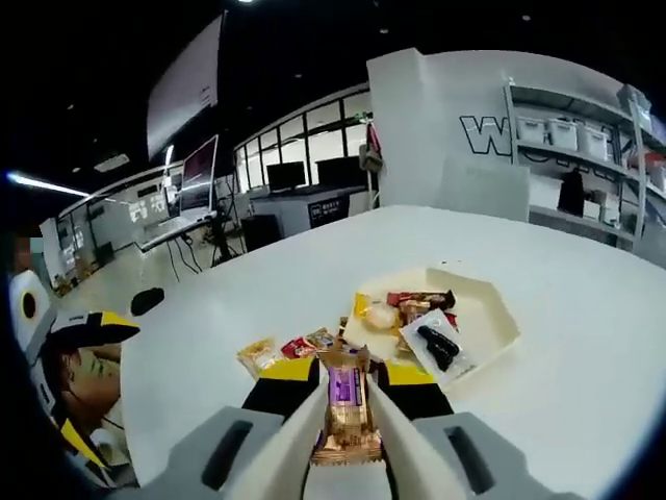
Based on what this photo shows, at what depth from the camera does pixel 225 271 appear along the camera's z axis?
48.6cm

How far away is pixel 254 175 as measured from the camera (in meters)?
4.978

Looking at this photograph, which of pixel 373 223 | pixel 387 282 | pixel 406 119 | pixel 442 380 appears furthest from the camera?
pixel 406 119

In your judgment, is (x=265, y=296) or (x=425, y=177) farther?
(x=425, y=177)

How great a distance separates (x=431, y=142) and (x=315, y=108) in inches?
101.56

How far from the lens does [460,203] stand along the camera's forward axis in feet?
2.997

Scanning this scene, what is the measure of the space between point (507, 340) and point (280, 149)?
17.015 ft

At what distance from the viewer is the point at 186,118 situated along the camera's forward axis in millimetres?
410

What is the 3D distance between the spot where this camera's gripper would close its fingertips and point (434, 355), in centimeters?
10.6

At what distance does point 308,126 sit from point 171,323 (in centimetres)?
442.8

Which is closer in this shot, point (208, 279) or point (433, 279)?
point (433, 279)

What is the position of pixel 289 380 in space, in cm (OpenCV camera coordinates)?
(-2.2, 4.8, 7.7)

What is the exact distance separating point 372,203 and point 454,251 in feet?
7.567

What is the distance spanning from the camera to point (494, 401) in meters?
0.140

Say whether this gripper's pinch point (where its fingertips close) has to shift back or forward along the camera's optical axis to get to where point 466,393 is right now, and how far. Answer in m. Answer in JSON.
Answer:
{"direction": "forward", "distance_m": 0.032}

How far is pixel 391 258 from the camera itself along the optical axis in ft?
1.535

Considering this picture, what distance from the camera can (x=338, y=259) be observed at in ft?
1.606

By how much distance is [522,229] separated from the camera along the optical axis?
0.596m

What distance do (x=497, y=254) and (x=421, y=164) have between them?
7.182ft

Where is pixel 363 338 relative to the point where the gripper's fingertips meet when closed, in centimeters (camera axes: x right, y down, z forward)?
(0.9, 2.9, 10.4)

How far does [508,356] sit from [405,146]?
101.19 inches

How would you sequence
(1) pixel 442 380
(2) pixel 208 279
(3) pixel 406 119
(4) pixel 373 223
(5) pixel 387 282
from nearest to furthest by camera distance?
(1) pixel 442 380, (5) pixel 387 282, (2) pixel 208 279, (4) pixel 373 223, (3) pixel 406 119

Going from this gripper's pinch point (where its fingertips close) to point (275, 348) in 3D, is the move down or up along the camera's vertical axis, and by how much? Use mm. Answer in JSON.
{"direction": "down", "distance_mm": 45}

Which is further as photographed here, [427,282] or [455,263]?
[455,263]

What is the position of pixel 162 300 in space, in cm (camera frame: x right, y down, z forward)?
(-41.6, 8.9, 36.5)

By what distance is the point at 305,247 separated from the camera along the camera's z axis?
59.3cm

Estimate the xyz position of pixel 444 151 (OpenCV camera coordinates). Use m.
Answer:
(1.130, -1.251, 2.097)
